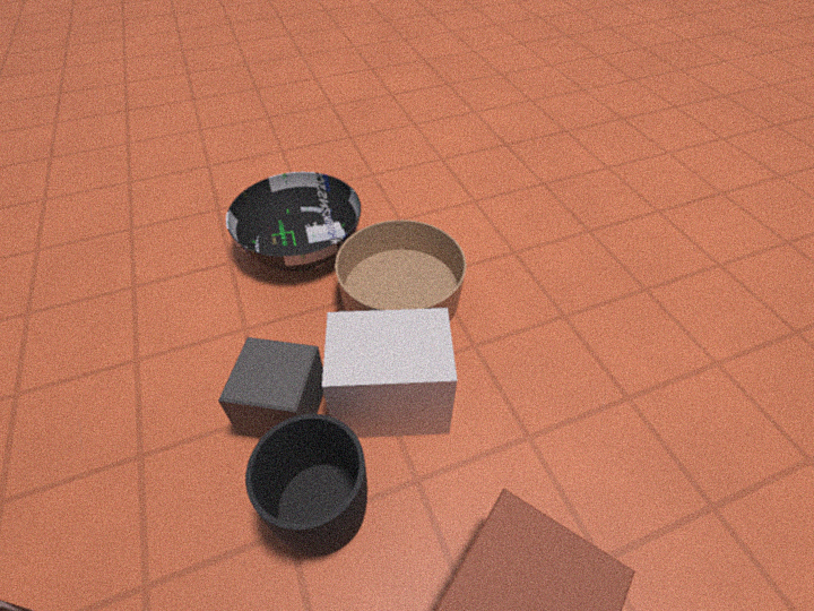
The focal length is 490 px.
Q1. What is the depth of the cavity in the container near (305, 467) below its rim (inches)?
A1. About 1.6 in.

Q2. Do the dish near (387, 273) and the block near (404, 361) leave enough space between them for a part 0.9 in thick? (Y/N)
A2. N.

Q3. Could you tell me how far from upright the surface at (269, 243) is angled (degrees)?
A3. About 90 deg.

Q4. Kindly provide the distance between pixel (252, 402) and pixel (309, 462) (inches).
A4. About 1.5 in.

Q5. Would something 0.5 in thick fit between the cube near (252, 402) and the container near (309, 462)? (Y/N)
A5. N.

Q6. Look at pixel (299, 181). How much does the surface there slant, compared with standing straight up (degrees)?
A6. About 17 deg.

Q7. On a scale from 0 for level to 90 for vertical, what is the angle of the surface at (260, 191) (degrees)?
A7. About 73 deg.

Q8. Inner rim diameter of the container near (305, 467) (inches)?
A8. About 1.6 in.

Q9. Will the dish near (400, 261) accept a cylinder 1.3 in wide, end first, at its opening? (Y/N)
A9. Y.

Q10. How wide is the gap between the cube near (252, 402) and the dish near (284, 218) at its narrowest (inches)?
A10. About 2.4 in.

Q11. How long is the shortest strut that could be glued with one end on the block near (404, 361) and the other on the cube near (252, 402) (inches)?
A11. About 0.2 in.

